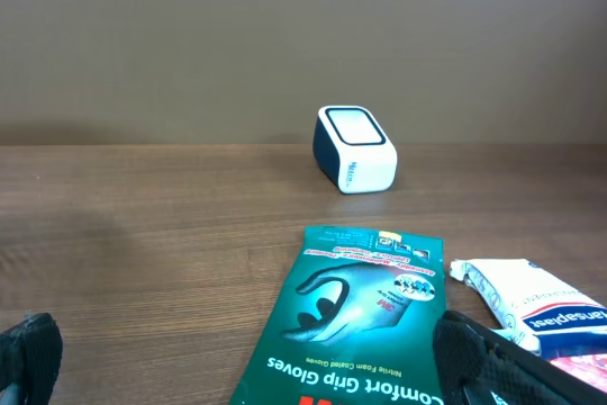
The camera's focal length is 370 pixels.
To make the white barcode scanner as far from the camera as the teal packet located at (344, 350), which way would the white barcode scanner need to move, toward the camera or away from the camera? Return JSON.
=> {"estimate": "toward the camera"}
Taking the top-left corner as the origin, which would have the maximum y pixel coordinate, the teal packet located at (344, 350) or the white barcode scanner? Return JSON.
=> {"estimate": "the teal packet"}
